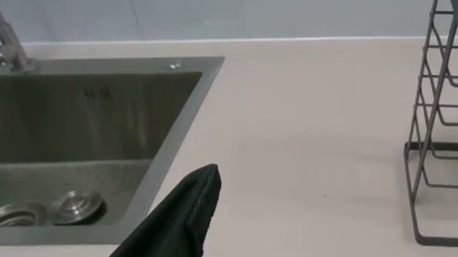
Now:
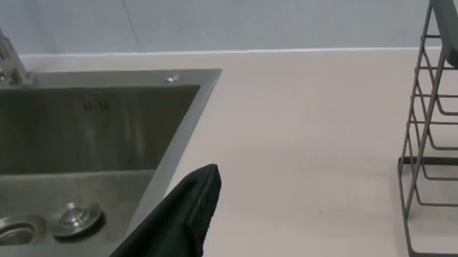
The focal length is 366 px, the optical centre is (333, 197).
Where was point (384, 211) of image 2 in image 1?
[390, 195]
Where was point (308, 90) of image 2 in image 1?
[312, 77]
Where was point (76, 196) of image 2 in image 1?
[77, 185]
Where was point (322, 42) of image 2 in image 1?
[327, 30]
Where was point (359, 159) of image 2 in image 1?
[364, 145]
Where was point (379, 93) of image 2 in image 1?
[385, 80]
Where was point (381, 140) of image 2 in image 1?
[386, 126]
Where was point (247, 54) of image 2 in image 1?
[251, 42]
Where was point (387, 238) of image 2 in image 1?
[393, 222]
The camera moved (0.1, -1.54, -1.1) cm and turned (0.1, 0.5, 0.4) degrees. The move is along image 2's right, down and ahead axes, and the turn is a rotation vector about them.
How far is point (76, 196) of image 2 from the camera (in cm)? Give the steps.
Match in image 1: (77, 185)
Lens distortion: small
Without the rotation = (77, 185) rotated by (-0.1, -0.5, -0.4) degrees = (72, 187)
Parallax in y = 187 - 196 = -9 px, too small to triangulate
Estimated depth: about 63.1 cm
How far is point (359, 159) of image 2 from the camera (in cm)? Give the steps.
Match in image 1: (364, 145)
Lens distortion: small
Without the rotation = (364, 145) rotated by (-0.1, -0.5, -0.4) degrees = (360, 145)
Parallax in y = 145 - 159 = -14 px
Pixels from centre = 145 - 197 = -52 px
Depth = (focal length * move down - pixels from centre * move ahead) / parallax = (366 * (-1.54) - (-52) * (-1.1)) / (-14) = (-563.64 - 57.2) / (-14) = -620.84 / (-14) = 44.3 cm
